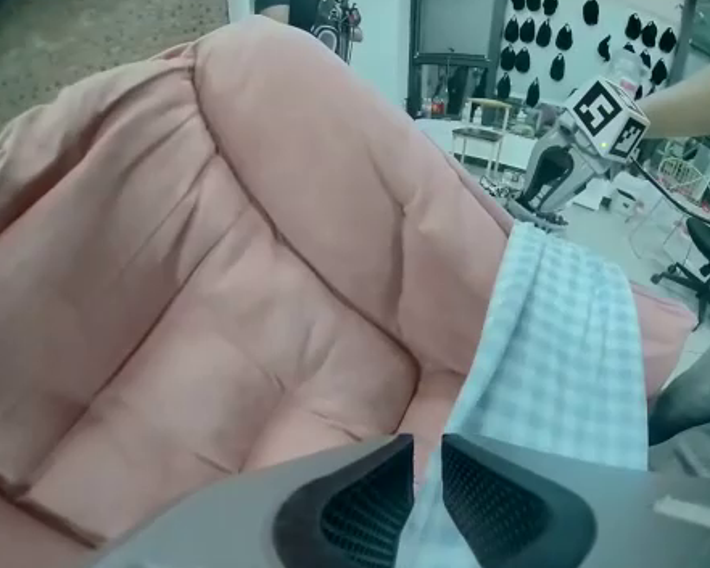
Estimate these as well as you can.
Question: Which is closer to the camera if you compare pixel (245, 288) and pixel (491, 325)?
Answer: pixel (491, 325)

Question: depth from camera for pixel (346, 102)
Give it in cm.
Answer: 21.8

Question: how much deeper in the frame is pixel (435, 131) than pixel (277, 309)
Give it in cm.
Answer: 211.8

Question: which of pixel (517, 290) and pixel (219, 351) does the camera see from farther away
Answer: pixel (219, 351)

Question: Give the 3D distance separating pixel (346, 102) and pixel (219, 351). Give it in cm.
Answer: 25.8

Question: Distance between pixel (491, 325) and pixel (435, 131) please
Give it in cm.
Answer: 287.2

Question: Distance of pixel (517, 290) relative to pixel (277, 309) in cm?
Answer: 21.9

